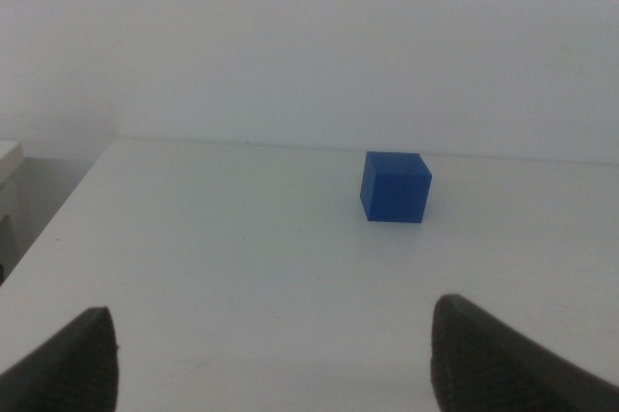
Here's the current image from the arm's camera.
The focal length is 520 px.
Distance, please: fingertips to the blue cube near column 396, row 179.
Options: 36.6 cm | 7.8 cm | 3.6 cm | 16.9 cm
36.6 cm
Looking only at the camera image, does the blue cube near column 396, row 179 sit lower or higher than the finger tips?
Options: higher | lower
higher
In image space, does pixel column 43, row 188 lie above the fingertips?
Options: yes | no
yes
